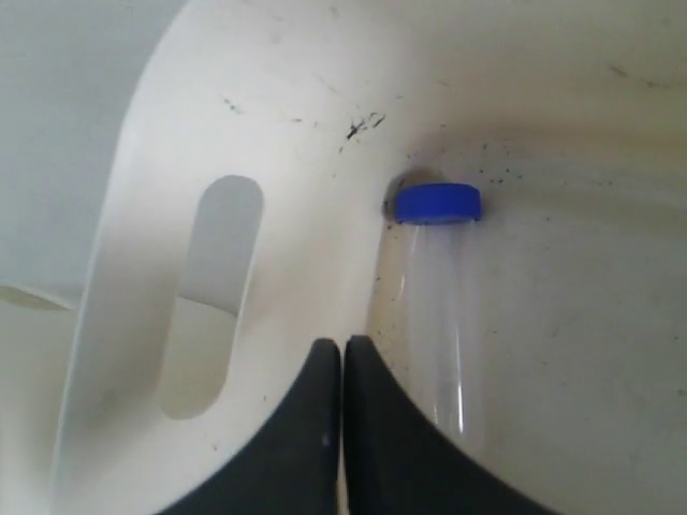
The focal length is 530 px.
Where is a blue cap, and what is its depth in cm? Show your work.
Location: (435, 203)
Edge pixels: (395, 204), (480, 204)
Size in pixels = 480 - 395 = 85 px
Physical size ≈ 3.4 cm
Depth = focal length · physical size / size in pixels = 530 · 3.4 / 85 = 21.2 cm
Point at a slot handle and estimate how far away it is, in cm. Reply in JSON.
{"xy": [209, 295], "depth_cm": 31.3}
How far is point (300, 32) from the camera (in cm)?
13.4
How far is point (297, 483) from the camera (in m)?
0.066
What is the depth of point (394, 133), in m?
0.195
